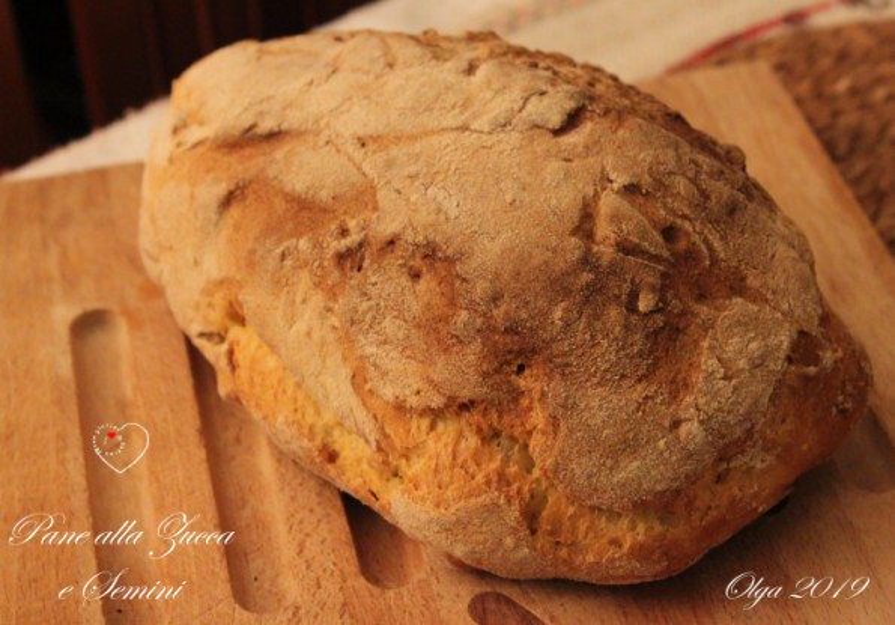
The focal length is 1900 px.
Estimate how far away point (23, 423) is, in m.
0.71
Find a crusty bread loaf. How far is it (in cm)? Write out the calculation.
Position in the image: (495, 297)
Opposite edges: (158, 134), (826, 454)
Size in the image = sqrt((826 - 158)**2 + (454 - 134)**2) = 741 px
Physical size ~ 25.0 cm
Depth = focal length * physical size / size in the image = 1900 * 25.0 / 741 = 64.1 cm
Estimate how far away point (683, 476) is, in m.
0.62
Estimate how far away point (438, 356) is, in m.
0.63
